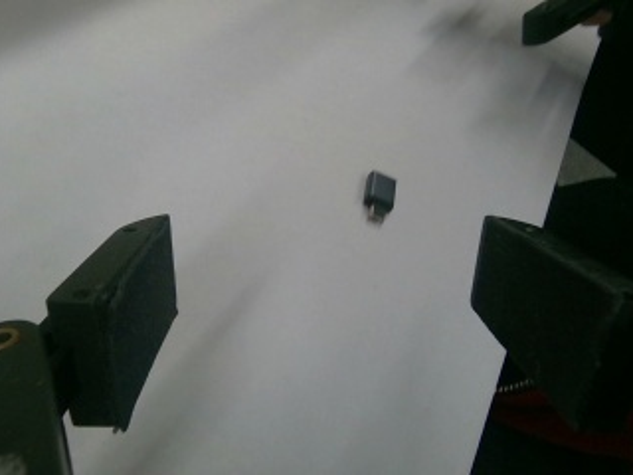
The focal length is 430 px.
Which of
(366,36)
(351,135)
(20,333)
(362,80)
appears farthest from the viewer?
(366,36)

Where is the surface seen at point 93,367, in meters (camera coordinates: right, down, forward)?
(-0.036, 0.021, 0.066)

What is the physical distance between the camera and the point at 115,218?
162 millimetres

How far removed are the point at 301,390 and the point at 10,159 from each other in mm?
144

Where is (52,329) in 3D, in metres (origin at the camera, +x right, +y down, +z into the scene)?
(-0.042, 0.015, 0.065)

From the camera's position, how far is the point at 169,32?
22.2 centimetres

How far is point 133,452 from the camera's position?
0.428 ft

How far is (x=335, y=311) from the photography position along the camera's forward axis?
0.598 feet

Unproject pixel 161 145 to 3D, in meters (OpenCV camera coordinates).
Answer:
(-0.070, -0.041, 0.187)

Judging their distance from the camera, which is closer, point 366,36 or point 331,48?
point 331,48

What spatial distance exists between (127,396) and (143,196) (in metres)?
0.115

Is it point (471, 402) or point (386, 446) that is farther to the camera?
point (471, 402)

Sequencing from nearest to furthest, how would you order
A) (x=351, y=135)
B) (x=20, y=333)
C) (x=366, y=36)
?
1. (x=20, y=333)
2. (x=351, y=135)
3. (x=366, y=36)

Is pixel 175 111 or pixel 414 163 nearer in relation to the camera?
pixel 175 111

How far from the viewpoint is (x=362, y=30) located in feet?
0.956

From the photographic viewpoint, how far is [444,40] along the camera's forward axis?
32.4 centimetres

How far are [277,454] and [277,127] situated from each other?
0.150m

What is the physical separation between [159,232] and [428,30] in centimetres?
30.2

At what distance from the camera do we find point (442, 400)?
18.3 cm

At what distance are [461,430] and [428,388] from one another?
0.067 ft

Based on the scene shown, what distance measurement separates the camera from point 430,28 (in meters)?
0.324

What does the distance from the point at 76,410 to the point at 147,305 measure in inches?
0.85

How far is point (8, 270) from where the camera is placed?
13.9cm
